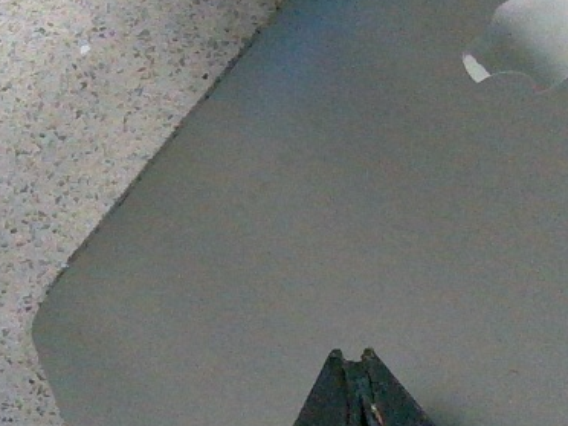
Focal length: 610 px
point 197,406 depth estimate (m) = 0.193
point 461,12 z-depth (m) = 0.207
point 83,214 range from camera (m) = 0.220
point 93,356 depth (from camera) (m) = 0.203
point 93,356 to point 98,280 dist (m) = 0.026
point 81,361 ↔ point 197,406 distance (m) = 0.044
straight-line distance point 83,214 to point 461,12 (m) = 0.149
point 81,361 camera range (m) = 0.203
